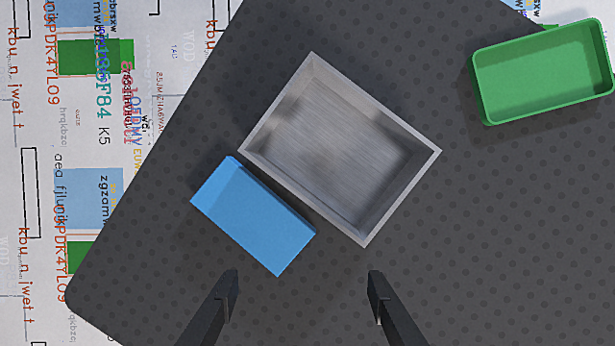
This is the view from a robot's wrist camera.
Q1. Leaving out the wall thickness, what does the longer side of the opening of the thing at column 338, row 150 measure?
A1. About 105 millimetres

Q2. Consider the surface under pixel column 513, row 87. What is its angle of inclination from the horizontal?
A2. About 0°

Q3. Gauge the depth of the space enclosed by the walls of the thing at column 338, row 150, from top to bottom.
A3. About 46 millimetres

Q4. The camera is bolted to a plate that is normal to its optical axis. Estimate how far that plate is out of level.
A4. About 4°

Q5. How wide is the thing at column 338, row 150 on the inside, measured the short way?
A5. About 79 millimetres

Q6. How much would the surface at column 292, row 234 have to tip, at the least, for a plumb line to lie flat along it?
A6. About 90°

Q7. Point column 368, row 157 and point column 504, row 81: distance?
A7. About 125 millimetres

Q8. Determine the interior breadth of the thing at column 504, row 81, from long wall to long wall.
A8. About 57 millimetres

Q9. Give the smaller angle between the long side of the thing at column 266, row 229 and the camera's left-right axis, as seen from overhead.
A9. About 41°

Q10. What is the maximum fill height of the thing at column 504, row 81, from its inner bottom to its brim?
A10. About 8 millimetres

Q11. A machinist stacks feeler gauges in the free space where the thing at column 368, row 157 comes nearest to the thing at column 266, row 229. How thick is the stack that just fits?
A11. About 14 millimetres

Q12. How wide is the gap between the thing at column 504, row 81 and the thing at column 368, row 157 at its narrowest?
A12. About 56 millimetres

